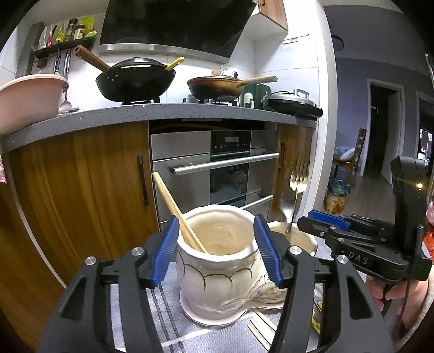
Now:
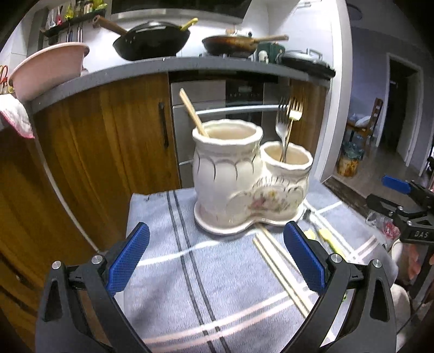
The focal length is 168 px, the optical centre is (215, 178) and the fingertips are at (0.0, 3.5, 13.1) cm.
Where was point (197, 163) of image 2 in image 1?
[181, 267]
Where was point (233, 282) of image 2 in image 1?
out of view
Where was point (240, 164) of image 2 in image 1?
[236, 276]
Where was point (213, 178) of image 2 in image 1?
[202, 289]
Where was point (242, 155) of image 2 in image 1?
[239, 267]
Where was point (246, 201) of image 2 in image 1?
[241, 301]
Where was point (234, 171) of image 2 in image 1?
[228, 283]
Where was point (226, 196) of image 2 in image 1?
[219, 303]
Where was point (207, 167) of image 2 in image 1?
[194, 277]
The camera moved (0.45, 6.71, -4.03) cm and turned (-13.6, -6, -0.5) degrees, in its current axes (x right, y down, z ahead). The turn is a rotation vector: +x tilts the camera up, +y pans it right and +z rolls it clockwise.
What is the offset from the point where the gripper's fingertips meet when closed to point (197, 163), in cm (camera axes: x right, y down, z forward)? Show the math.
Same point in image 1: (181, 267)
Lens distortion: too large to triangulate
Depth by eye ≈ 19.8 cm
Right of the camera = (x − centre x) × depth / focal length = (197 − 215) × 19.8 / 168 = -2.1 cm
Down from the camera = (y − centre y) × depth / focal length = (163 − 178) × 19.8 / 168 = -1.8 cm
Offset = (right, down, depth) − fingertips = (-2.1, -1.8, 19.8) − (0.0, 3.5, 13.1) = (-2.1, -5.3, 6.7) cm
Between the fingers? no
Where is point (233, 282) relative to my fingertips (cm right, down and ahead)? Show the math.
Same point in image 1: out of view, so can't triangulate
Depth by eye ≈ 18.5 cm
Right of the camera ≈ 2.4 cm
Down from the camera ≈ 13.4 cm
Offset = (right, down, depth) − fingertips = (2.4, 13.4, 18.5) − (0.0, 3.5, 13.1) = (2.4, 9.9, 5.4) cm
Between the fingers? no
